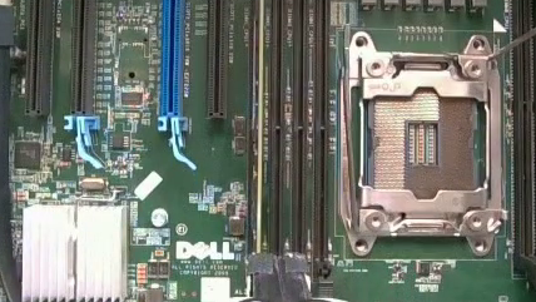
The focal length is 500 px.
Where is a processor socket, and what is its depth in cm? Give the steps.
Location: (421, 113)
Edges: (422, 234), (424, 53)
Size in the image = √((424 - 422)² + (234 - 53)²) = 181 px
Actual size ≈ 8.3 cm
Depth = focal length × actual size / size in the image = 500 × 8.3 / 181 = 22.9 cm
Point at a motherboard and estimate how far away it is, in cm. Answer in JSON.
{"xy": [262, 29], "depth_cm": 22.8}
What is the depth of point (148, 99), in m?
0.23
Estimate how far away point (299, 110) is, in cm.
22.9
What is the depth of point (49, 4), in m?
0.23
